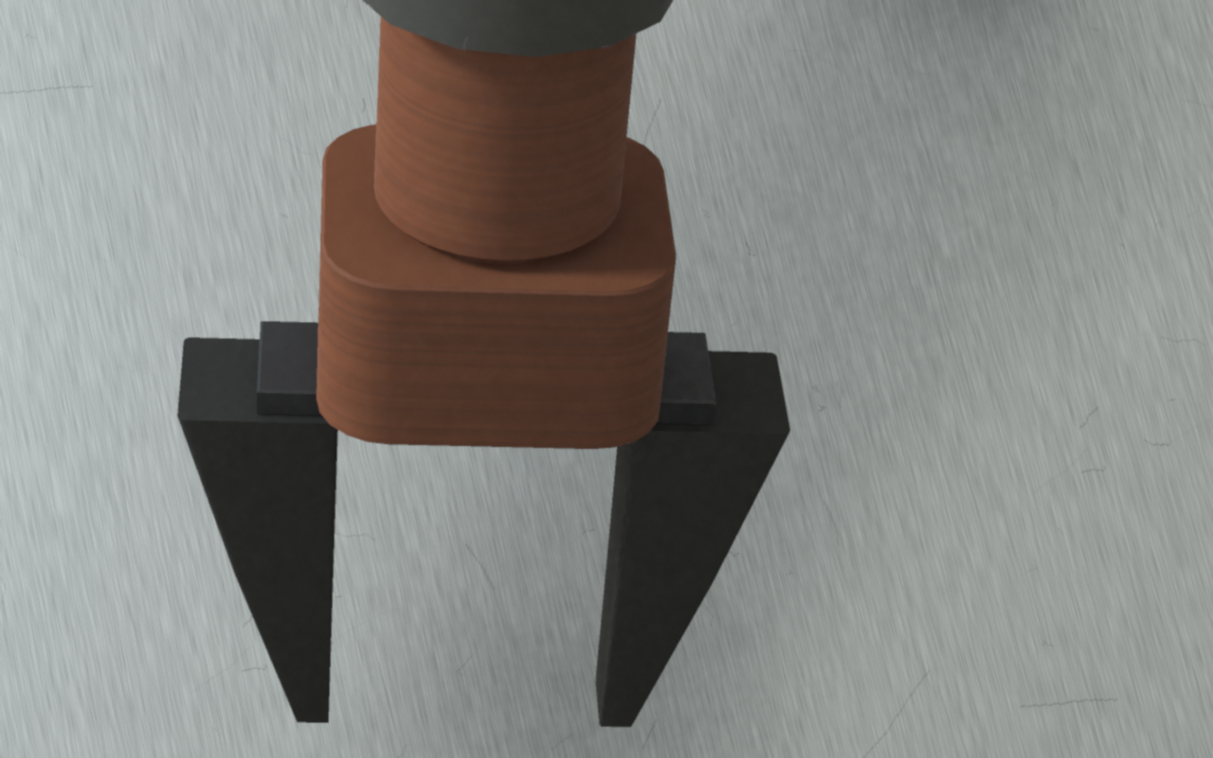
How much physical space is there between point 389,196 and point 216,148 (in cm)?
44.2

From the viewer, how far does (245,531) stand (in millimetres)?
593

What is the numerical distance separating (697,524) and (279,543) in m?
0.08

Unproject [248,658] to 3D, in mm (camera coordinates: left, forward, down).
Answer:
(111, 944, 87)

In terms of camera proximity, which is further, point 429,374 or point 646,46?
point 646,46

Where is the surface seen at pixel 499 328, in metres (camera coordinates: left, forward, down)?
(0.019, 0.548, -0.009)

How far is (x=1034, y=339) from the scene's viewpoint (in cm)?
96.6

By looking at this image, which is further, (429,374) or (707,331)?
(707,331)

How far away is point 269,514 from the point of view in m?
0.59

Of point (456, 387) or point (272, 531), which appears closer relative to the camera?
point (456, 387)

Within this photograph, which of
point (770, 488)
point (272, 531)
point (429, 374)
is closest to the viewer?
point (429, 374)

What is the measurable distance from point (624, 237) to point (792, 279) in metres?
0.41

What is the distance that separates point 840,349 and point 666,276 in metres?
0.42

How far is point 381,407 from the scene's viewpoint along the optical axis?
1.828 ft

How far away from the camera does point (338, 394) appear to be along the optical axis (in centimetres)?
55.9

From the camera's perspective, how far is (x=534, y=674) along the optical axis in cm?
94.3

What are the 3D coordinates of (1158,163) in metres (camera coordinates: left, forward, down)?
(-0.177, 0.979, -0.069)

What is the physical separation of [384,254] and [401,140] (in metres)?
0.02

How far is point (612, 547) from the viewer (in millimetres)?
618

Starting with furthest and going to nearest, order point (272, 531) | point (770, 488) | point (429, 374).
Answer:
point (770, 488), point (272, 531), point (429, 374)

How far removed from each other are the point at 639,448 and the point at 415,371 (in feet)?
0.18

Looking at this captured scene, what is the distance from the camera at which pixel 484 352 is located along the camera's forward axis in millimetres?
551

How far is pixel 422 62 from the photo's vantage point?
1.730 ft
